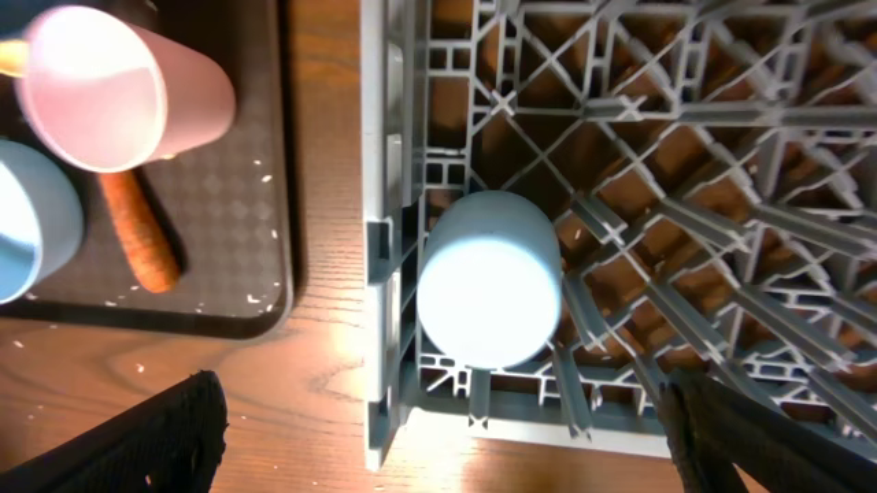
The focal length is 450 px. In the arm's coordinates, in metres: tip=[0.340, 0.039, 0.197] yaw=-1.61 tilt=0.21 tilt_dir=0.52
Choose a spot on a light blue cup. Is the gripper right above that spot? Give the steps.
Light blue cup: at (41, 207)
Spot straight below the gripper: (458, 283)
Error right in the image ≈ -0.285 m
Error up in the image ≈ 0.007 m
Image right, in the arm's axes = (cos(yaw), sin(yaw)) = (cos(-1.61), sin(-1.61)) = (-0.039, -0.999)
Image up, in the arm's axes = (-sin(yaw), cos(yaw)) = (0.999, -0.039)
Move = error right × image right + error up × image up = -0.285 × (-0.039, -0.999) + 0.007 × (0.999, -0.039) = (0.018, 0.284) m
New position = tip + move = (0.340, 0.039) + (0.018, 0.284) = (0.358, 0.323) m
Distance to move = √(0.018² + 0.284²) = 0.285 m
Lined up (within 0.02 m)? 0.285 ≥ 0.02, so no
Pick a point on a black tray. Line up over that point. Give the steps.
Black tray: at (221, 210)
Spot straight below the gripper: (458, 283)
Error right in the image ≈ -0.177 m
Error up in the image ≈ 0.002 m
Image right, in the arm's axes = (cos(yaw), sin(yaw)) = (cos(-1.61), sin(-1.61)) = (-0.039, -0.999)
Image up, in the arm's axes = (-sin(yaw), cos(yaw)) = (0.999, -0.039)
Move = error right × image right + error up × image up = -0.177 × (-0.039, -0.999) + 0.002 × (0.999, -0.039) = (0.009, 0.177) m
New position = tip + move = (0.340, 0.039) + (0.009, 0.177) = (0.349, 0.216) m
Distance to move = √(0.009² + 0.177²) = 0.177 m
Lined up before moving (within 0.02 m)? 0.177 ≥ 0.02, so no
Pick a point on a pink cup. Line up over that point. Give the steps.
Pink cup: at (126, 97)
Spot straight below the gripper: (458, 283)
Error right in the image ≈ -0.201 m
Error up in the image ≈ 0.075 m
Image right, in the arm's axes = (cos(yaw), sin(yaw)) = (cos(-1.61), sin(-1.61)) = (-0.039, -0.999)
Image up, in the arm's axes = (-sin(yaw), cos(yaw)) = (0.999, -0.039)
Move = error right × image right + error up × image up = -0.201 × (-0.039, -0.999) + 0.075 × (0.999, -0.039) = (0.083, 0.198) m
New position = tip + move = (0.340, 0.039) + (0.083, 0.198) = (0.423, 0.237) m
Distance to move = √(0.083² + 0.198²) = 0.215 m
Lined up before moving (within 0.02 m)? 0.215 ≥ 0.02, so no
